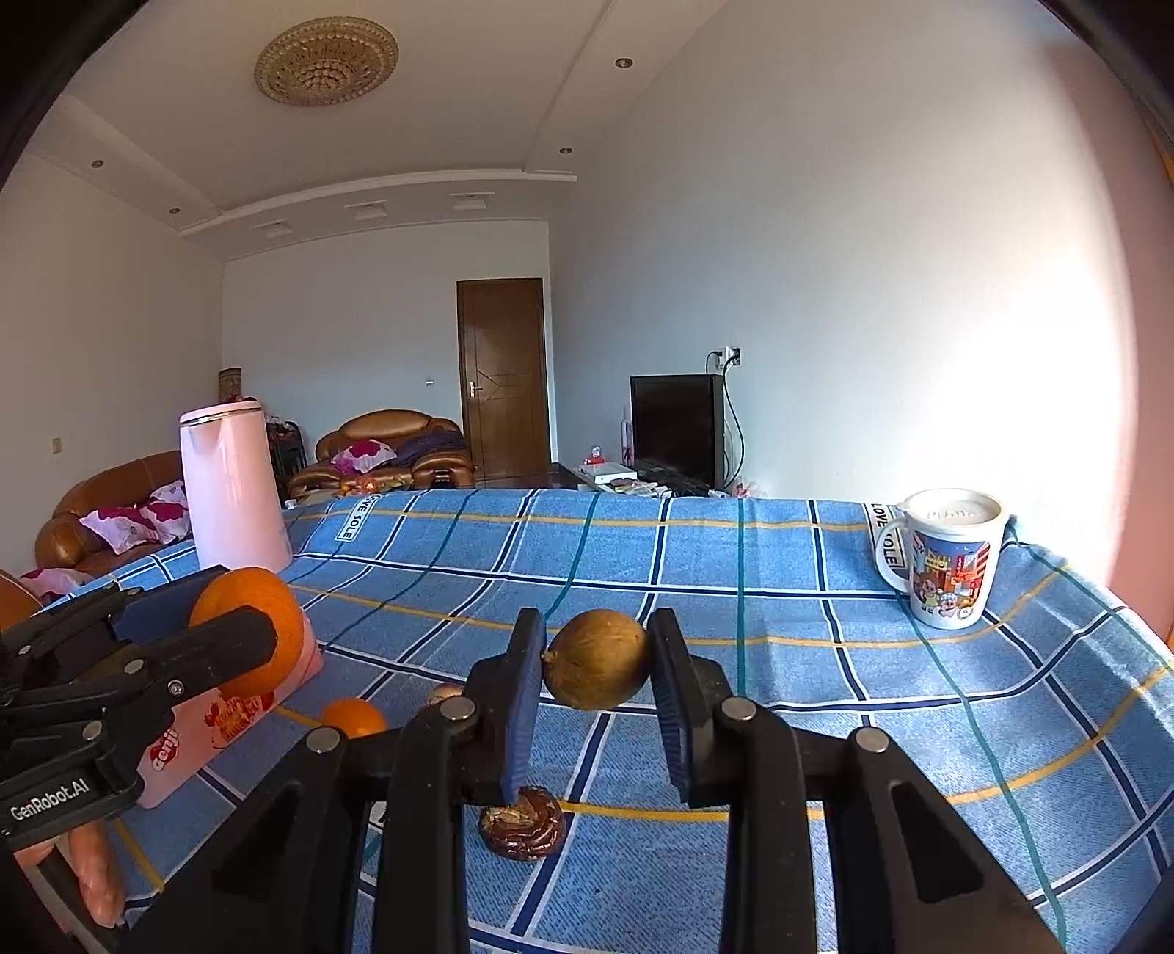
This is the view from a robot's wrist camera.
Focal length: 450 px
Teleop here, how wide is the brownish-green round fruit located at <596, 660> so I can set the jaws (centimetres)? 2.4 cm
Please tell me the depth of the small orange located at <254, 588> as seen from the camera. Measure in centimetres. 11.5 cm
closest to cam between the brownish-green round fruit located at <596, 660> and the cartoon mug? The brownish-green round fruit
